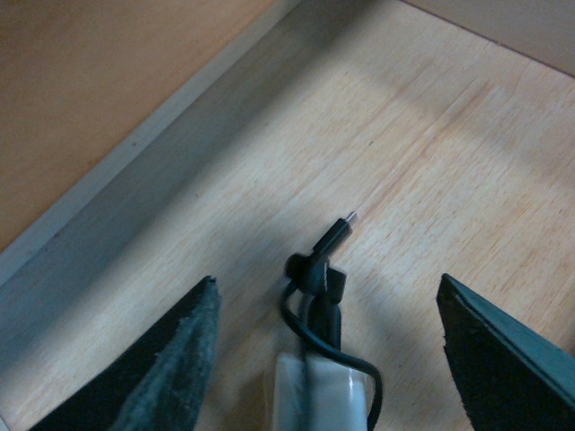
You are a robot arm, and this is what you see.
<question>wrist camera vertical offset from the gripper's centerline to the charger at column 314, row 394
(Unit: cm)</question>
<answer>Down 5.1 cm</answer>
